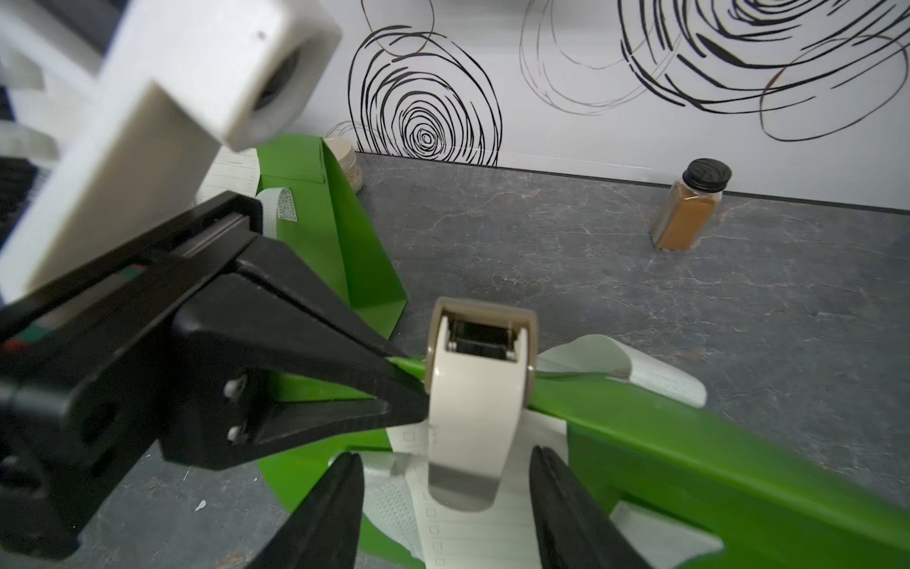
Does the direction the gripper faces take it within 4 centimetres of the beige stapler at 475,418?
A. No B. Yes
B. Yes
